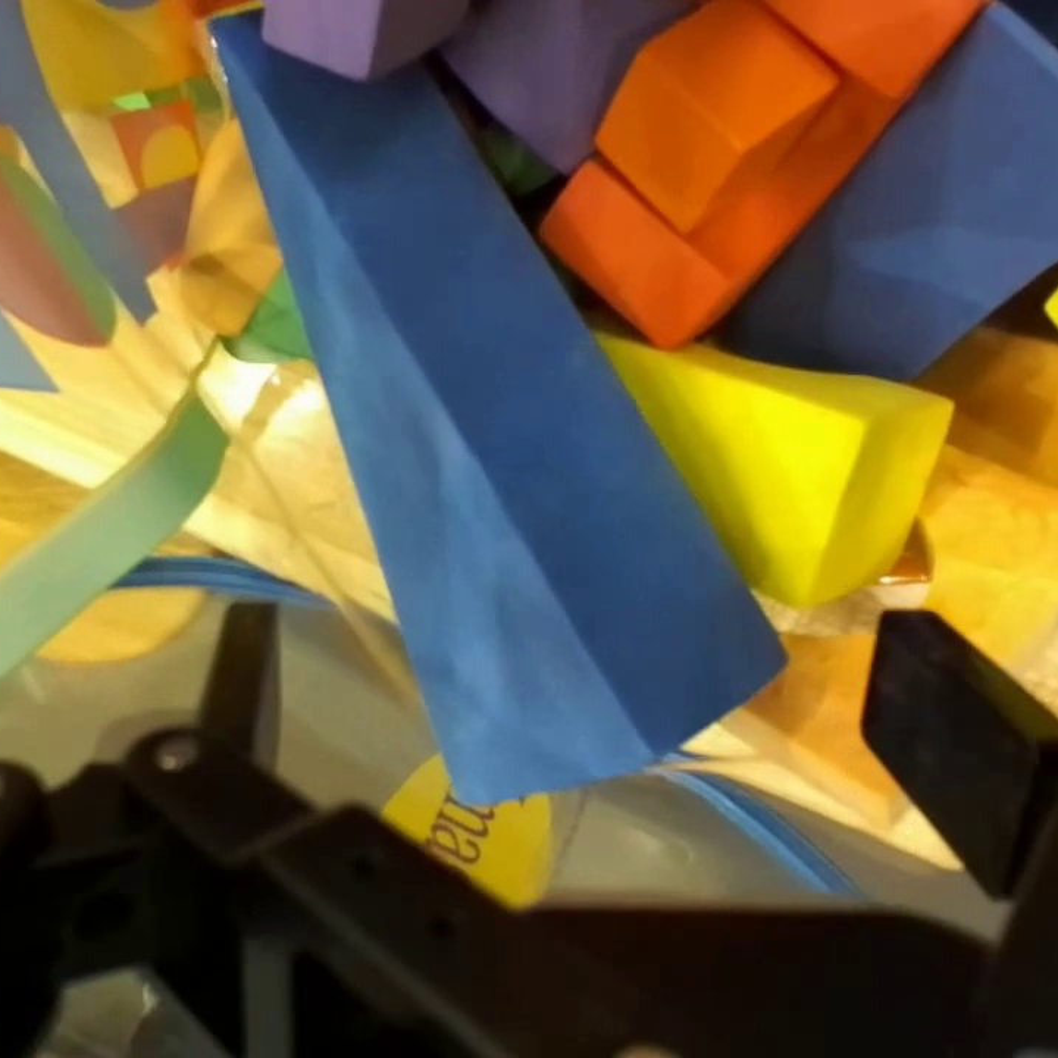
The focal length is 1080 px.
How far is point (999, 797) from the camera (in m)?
0.128
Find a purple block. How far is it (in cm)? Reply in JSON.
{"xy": [341, 46], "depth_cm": 17.7}
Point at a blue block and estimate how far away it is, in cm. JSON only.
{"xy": [1014, 159], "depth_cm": 18.0}
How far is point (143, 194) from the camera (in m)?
0.222
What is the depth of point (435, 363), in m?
0.180
